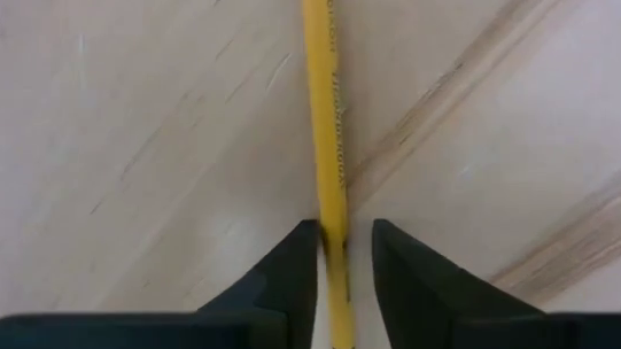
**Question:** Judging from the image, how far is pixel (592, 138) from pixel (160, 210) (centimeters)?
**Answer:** 11.7cm

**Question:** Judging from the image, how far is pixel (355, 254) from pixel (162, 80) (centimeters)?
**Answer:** 6.9cm

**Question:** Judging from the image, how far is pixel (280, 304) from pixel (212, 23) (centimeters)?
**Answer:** 6.3cm

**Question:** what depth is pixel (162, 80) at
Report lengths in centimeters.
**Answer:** 8.8cm

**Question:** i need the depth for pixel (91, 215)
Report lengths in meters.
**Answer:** 0.100m

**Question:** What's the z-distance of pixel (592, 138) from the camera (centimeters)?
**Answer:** 9.7cm

